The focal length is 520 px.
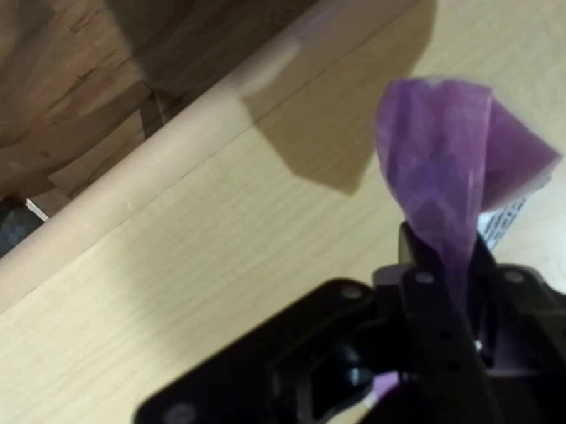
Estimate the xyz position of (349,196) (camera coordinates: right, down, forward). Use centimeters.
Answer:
(3.4, -0.8, 26.0)

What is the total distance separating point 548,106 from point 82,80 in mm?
1097

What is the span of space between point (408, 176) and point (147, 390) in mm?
265

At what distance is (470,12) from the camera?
21.2 centimetres

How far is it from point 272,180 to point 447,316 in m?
0.17

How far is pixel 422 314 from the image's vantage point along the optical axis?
10.4cm

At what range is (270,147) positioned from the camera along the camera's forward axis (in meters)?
0.26

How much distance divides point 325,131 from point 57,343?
0.730 ft

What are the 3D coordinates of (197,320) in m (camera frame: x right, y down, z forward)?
(-0.049, 0.063, 0.314)

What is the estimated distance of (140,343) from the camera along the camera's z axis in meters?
0.33

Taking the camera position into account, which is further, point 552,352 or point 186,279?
point 186,279

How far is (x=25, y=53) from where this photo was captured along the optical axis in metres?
1.16

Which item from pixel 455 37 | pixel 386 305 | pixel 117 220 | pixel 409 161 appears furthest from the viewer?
pixel 117 220

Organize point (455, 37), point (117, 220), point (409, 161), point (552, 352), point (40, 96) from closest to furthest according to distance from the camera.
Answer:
point (552, 352), point (409, 161), point (455, 37), point (117, 220), point (40, 96)

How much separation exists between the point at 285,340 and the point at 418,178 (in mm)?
66

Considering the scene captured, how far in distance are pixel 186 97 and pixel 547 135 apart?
0.96 meters

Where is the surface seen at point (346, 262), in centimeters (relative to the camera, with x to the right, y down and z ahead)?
(3.4, 2.7, 27.5)

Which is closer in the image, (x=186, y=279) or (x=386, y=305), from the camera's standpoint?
(x=386, y=305)

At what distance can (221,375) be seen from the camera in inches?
3.78

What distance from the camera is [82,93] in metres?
1.16

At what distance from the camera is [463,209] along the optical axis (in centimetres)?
13.8

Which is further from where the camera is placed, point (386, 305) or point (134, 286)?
point (134, 286)

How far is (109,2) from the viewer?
41.98 inches
